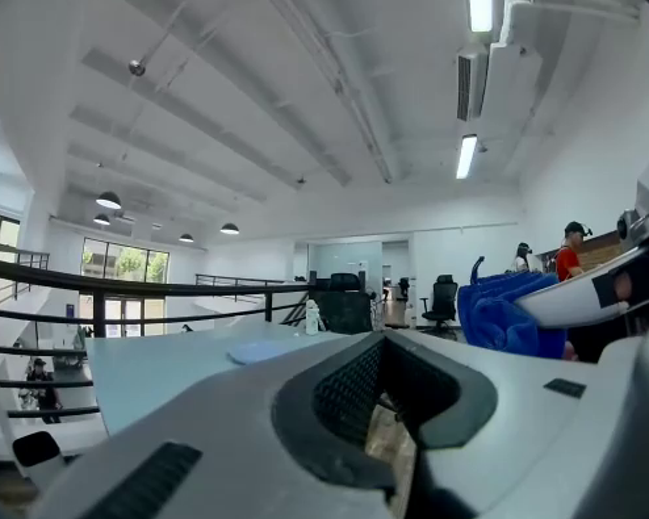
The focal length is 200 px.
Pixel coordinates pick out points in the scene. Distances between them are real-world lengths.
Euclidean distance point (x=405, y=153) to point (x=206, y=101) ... 3.8 metres.
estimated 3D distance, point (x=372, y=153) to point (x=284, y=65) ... 2.1 metres.
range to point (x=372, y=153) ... 3.2 metres.
